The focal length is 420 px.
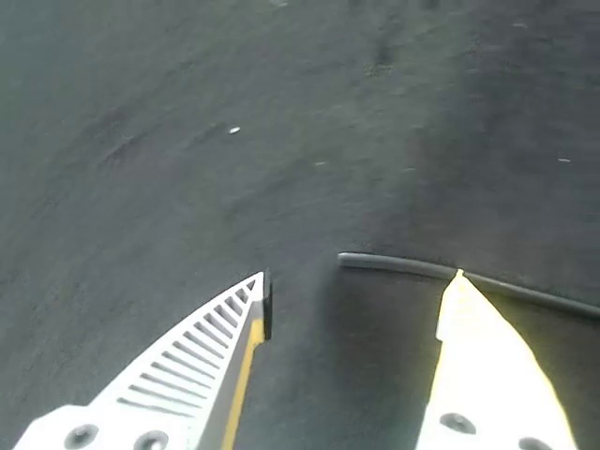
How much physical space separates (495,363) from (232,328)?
0.06 meters

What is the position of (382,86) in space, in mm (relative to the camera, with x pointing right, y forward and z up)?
(36, 184, 59)

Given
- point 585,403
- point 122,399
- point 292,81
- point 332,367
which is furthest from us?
point 292,81

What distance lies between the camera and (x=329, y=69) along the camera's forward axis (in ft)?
0.64

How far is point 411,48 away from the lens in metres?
0.18

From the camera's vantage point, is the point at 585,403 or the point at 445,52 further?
the point at 445,52

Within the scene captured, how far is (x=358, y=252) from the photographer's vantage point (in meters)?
0.17

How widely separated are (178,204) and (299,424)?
0.364ft

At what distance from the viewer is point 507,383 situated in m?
0.09

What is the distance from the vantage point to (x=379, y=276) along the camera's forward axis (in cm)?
16.5

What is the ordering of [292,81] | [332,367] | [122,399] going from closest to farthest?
[122,399], [332,367], [292,81]

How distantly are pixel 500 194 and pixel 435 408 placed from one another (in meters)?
0.10

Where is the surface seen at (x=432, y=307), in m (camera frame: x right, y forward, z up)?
(0.049, 0.156, -0.031)

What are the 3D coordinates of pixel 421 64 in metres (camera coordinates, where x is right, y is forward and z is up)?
(0.052, 0.181, 0.068)

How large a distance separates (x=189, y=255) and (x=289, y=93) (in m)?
0.09

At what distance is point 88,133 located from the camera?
23.3cm

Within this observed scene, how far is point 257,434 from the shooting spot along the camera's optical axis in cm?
16.6

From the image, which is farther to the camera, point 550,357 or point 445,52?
point 445,52

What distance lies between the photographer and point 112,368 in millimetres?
193

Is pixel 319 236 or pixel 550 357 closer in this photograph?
pixel 550 357

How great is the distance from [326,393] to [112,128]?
173 mm

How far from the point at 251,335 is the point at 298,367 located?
0.06 m

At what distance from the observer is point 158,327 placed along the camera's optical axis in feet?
0.62
